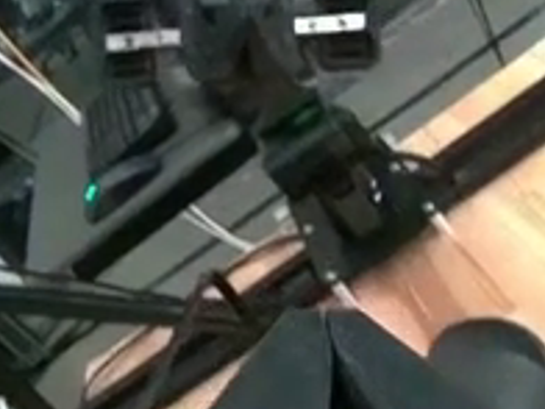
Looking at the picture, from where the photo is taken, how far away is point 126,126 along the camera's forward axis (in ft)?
4.410

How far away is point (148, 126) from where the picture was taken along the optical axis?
1291 millimetres

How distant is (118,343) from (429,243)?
14.66 inches

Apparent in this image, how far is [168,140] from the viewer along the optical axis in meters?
1.275

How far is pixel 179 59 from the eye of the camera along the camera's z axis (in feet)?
1.997

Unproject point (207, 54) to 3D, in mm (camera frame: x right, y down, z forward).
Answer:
(-43, -99, 591)

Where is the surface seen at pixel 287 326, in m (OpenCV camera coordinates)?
(0.002, 0.013, 0.099)

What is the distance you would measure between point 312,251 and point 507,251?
7.99 inches

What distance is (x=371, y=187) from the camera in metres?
0.823

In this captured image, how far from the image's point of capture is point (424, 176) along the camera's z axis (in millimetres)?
843

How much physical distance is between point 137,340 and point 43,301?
6.75 inches

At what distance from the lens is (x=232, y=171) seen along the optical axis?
1.215 meters

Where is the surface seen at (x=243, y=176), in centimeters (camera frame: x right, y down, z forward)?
(-4.1, -3.9, 124.0)

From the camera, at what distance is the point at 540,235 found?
0.713 m

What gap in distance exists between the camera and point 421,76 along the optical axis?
319.4cm

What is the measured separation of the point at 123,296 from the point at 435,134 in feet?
1.205
